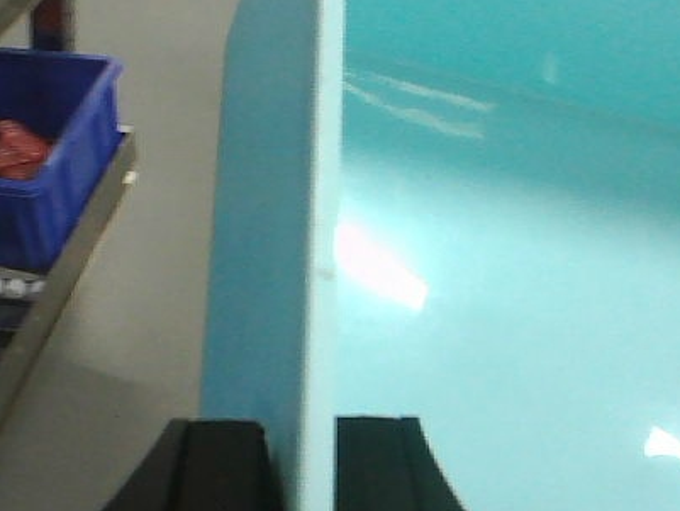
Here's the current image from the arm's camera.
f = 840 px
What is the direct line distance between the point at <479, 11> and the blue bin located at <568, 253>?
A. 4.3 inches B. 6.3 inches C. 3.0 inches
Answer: C
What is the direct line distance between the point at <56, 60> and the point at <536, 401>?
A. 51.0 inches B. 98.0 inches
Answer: A
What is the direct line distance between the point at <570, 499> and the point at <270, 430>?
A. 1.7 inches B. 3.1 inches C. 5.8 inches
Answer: C
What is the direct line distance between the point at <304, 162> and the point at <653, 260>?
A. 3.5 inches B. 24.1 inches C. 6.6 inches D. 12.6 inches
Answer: C
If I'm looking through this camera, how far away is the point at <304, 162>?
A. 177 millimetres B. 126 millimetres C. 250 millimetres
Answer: B
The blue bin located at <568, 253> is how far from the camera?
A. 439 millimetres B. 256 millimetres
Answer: B
